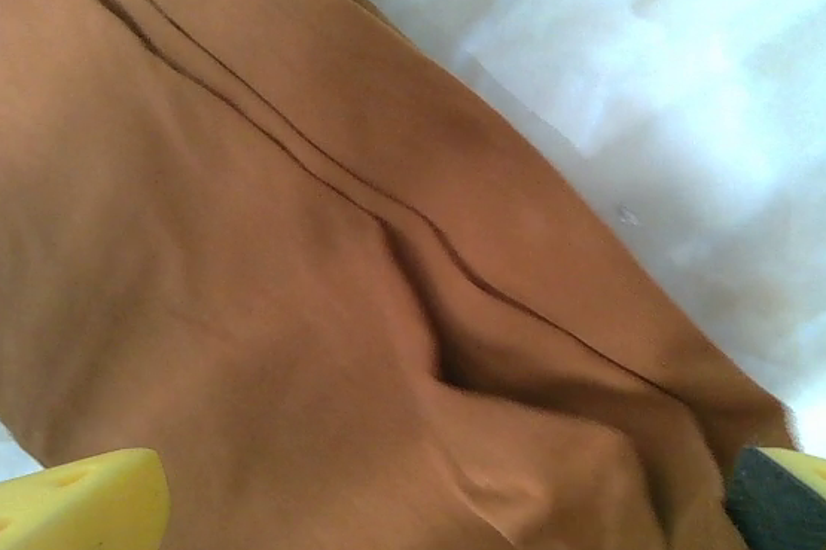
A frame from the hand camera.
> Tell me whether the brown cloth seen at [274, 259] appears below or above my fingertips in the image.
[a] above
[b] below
a
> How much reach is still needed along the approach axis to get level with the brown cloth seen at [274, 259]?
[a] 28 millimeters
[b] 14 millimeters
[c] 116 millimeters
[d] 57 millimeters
c
